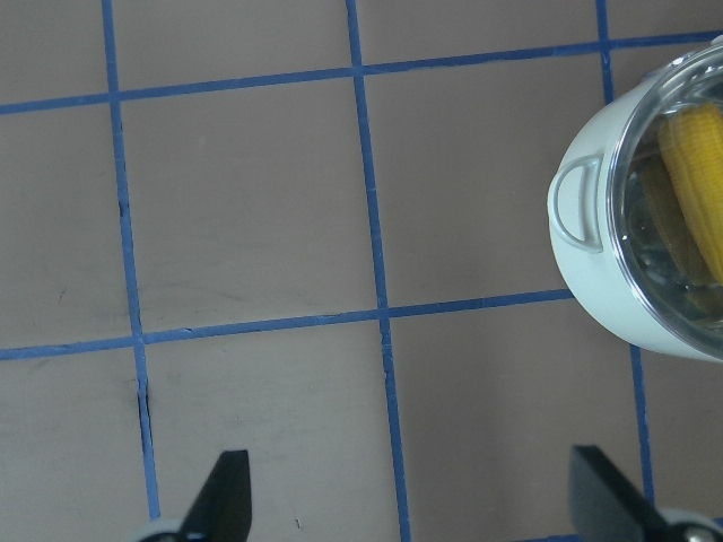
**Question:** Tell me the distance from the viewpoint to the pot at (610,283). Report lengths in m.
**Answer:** 0.392 meters.

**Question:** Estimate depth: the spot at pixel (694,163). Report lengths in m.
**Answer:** 0.418 meters.

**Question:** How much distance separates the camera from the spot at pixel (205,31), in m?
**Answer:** 0.509 meters.

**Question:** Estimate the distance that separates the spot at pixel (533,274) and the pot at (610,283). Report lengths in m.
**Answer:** 0.116 meters.

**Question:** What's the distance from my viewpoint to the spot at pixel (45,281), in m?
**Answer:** 0.506 meters.

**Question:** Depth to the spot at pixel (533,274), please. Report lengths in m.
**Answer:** 0.506 meters.

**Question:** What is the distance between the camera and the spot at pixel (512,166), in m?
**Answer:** 0.507 meters.

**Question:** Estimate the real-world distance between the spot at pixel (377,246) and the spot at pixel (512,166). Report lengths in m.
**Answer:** 0.152 meters.

